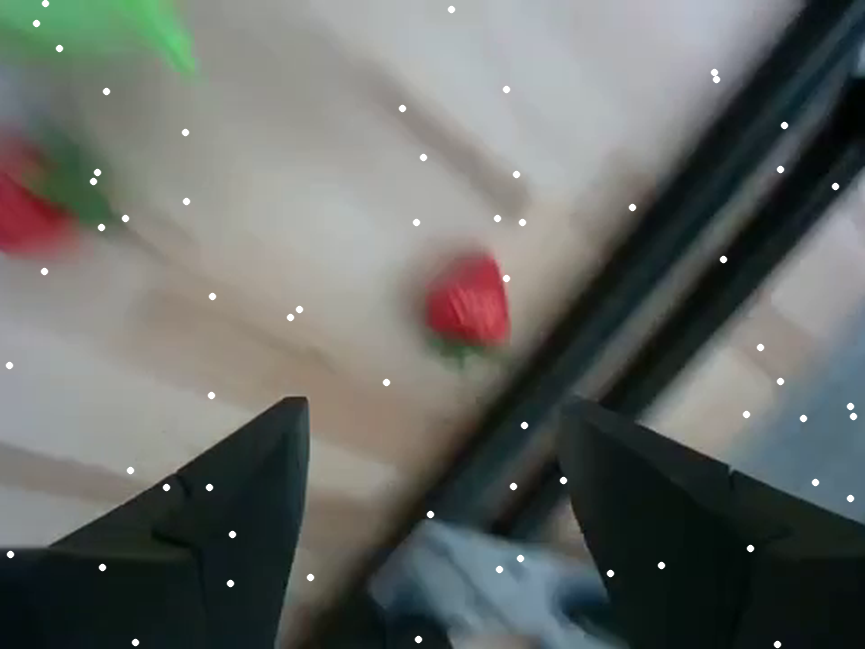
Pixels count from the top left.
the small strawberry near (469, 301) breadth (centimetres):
3.3
